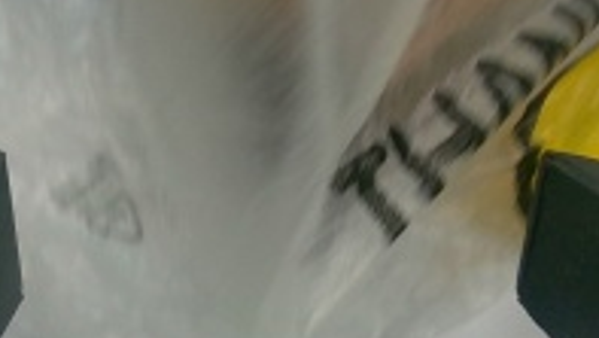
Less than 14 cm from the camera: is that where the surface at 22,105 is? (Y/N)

N.

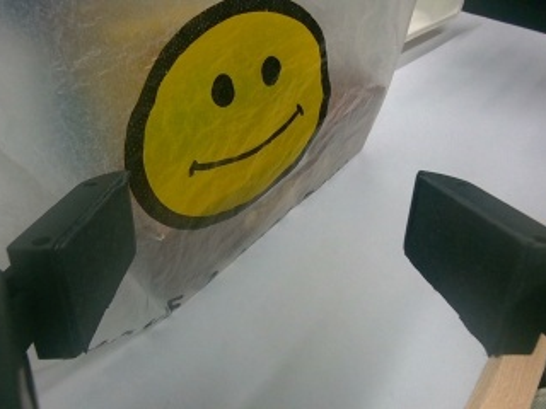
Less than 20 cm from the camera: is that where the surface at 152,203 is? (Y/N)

Y.

